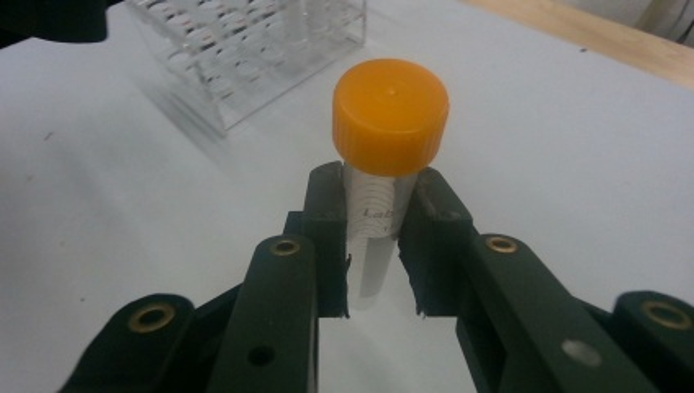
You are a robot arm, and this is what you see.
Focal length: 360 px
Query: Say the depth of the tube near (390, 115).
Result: 5.6 cm
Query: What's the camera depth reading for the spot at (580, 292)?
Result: 18.8 cm
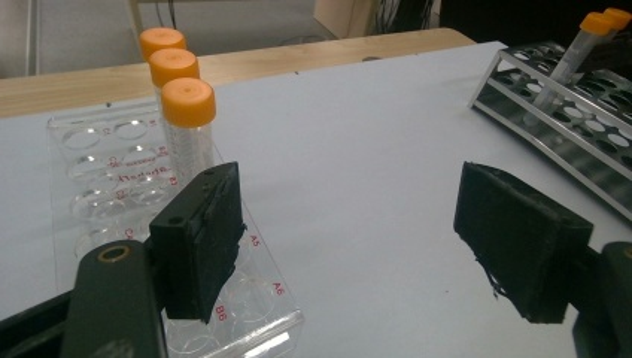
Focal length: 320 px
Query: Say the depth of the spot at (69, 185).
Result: 15.2 cm
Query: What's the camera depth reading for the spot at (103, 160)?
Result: 16.7 cm
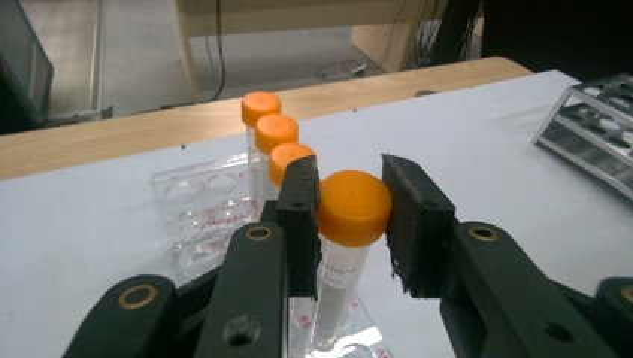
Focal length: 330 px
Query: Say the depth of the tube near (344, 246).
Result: 9.7 cm
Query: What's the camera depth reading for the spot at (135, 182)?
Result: 28.3 cm
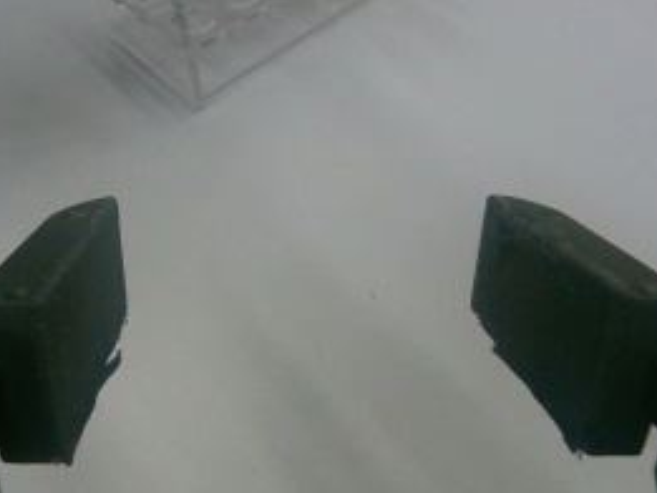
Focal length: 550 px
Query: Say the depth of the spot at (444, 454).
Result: 16.7 cm
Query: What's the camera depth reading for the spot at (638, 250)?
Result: 20.6 cm
